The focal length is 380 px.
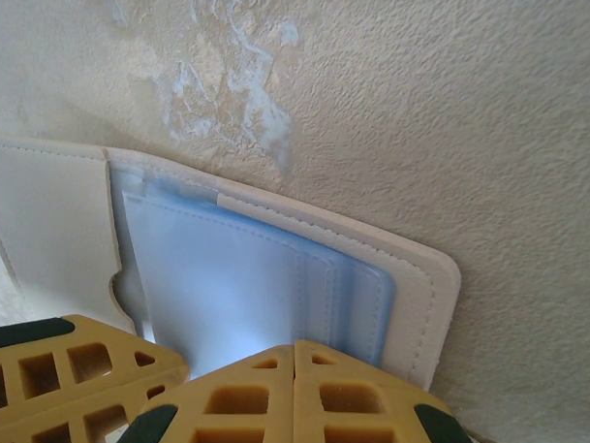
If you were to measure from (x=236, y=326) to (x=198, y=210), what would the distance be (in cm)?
3.4

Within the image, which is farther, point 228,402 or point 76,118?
point 76,118

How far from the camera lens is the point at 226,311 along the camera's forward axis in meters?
0.105

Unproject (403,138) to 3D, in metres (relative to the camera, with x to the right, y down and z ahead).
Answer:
(0.019, -0.014, 0.066)

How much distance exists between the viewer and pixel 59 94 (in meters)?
0.129

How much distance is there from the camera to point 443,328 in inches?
2.85

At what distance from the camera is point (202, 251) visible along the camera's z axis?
0.102m

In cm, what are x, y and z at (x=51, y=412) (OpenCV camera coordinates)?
(-5.9, 4.6, 9.1)

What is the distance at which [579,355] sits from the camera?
62 millimetres

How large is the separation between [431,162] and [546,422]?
53mm

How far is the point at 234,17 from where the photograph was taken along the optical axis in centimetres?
7.7

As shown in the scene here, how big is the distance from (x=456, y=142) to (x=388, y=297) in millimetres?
32

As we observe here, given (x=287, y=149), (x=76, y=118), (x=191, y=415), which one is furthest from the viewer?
(x=76, y=118)

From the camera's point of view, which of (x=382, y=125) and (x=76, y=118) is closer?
(x=382, y=125)

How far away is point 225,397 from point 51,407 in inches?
2.01

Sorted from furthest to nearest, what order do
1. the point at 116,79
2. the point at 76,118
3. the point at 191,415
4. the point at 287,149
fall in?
1. the point at 76,118
2. the point at 116,79
3. the point at 287,149
4. the point at 191,415

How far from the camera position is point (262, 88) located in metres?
0.079

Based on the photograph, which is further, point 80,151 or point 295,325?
point 80,151

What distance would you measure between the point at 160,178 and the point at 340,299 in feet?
0.195

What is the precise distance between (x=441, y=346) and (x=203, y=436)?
4.6cm

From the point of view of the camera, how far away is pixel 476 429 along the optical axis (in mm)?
80

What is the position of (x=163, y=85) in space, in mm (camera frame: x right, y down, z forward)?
(-34, -35, 97)

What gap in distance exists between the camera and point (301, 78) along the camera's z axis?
73 millimetres
